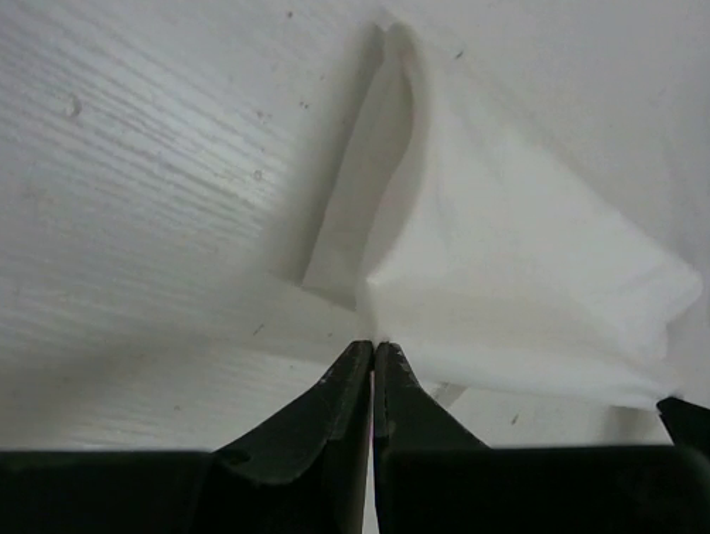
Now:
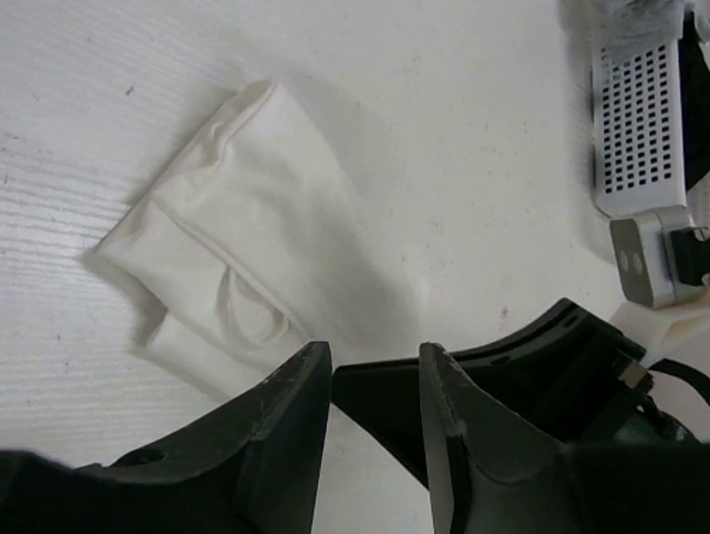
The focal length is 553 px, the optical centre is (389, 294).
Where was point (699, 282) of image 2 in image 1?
moved
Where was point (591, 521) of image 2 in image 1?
on the gripper
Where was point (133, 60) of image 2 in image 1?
[467, 27]
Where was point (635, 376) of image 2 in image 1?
moved
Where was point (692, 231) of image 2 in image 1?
moved
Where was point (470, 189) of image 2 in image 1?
[654, 241]
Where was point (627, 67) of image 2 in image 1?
out of view
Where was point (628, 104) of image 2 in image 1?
out of view
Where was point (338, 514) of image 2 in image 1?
out of view
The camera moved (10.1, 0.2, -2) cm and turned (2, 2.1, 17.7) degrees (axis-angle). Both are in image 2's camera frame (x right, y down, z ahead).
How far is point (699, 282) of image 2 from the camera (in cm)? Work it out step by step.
In image 1: it moved, so can't triangulate
Estimated depth ≈ 22.1 cm
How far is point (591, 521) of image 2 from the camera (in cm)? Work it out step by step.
In image 1: it moves with the camera, so can't triangulate
Estimated depth ≈ 3.6 cm
